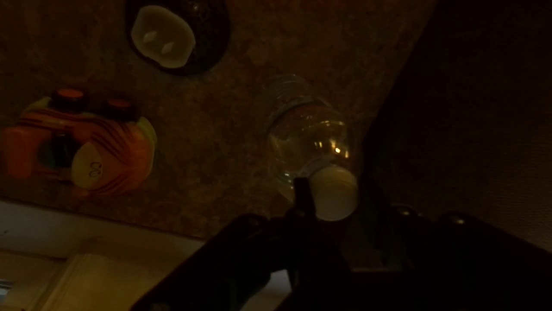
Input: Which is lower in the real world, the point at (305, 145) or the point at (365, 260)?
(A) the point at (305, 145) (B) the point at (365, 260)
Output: B
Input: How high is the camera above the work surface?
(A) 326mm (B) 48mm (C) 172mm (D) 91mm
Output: A
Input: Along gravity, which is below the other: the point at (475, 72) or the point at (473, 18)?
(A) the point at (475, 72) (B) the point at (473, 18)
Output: B
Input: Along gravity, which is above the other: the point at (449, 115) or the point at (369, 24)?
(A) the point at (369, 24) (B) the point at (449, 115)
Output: B
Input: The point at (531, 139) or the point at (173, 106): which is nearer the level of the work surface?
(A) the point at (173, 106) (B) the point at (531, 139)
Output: A
